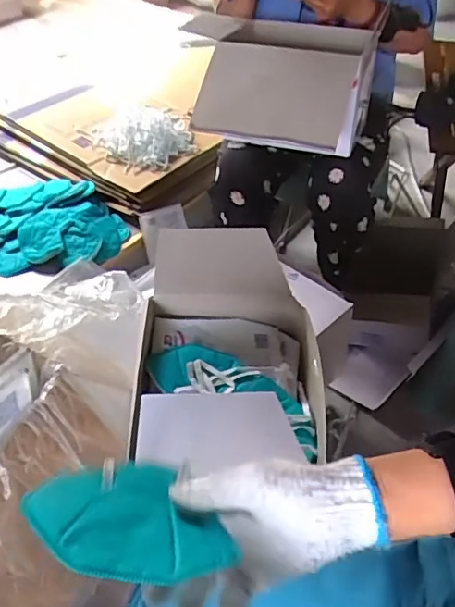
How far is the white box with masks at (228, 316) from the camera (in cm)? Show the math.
Endpoints: (227, 227), (227, 466)
Physical size ≈ 30.9 cm
Size in the image = 466 - 227 = 239 px
Focal length ≈ 540 px
Depth = focal length × physical size / size in the image = 540 × 30.9 / 239 = 69.8 cm
